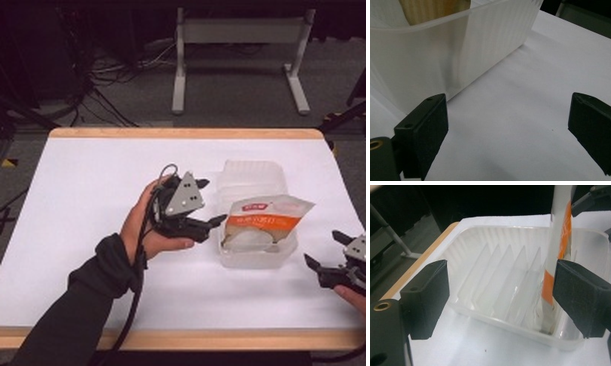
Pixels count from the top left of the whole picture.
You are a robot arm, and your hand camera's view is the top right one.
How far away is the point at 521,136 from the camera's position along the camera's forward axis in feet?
0.516

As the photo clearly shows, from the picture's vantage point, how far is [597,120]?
2.96 inches

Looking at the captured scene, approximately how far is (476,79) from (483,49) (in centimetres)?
4.7

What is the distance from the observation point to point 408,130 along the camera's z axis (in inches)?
2.42

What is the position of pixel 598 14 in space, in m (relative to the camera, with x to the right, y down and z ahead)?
(0.949, -0.672, 1.403)

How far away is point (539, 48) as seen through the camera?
0.896ft

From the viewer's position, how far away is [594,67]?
0.263 metres

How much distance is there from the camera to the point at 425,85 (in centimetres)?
12.8

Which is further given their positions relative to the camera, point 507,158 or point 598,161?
point 507,158

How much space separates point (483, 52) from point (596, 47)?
26.3cm

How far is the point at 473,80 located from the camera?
0.188 metres

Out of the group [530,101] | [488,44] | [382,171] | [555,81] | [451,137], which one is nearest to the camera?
[382,171]

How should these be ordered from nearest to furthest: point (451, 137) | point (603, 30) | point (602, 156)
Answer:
1. point (602, 156)
2. point (451, 137)
3. point (603, 30)

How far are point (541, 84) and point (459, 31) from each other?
5.30 inches

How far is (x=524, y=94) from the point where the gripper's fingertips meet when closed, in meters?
0.089

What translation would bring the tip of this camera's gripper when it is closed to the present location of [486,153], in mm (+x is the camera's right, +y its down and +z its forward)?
(-15, 46, 29)

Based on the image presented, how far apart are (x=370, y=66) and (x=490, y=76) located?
0.414ft

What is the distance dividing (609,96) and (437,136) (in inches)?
9.15

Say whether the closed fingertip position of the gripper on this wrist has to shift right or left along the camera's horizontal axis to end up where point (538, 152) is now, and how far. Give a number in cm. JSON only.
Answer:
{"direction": "right", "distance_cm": 3.2}

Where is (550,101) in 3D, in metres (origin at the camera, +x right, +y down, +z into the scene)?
(0.073, 0.013, 0.195)

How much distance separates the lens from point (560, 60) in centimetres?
26.1

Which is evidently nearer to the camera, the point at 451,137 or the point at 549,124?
the point at 451,137

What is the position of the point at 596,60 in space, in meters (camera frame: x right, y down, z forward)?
(0.184, -0.052, 0.278)

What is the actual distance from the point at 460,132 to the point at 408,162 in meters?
0.086

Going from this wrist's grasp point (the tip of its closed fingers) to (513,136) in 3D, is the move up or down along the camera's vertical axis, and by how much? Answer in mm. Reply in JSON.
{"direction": "down", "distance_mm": 36}

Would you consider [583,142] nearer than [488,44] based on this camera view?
Yes

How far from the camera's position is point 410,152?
63 mm
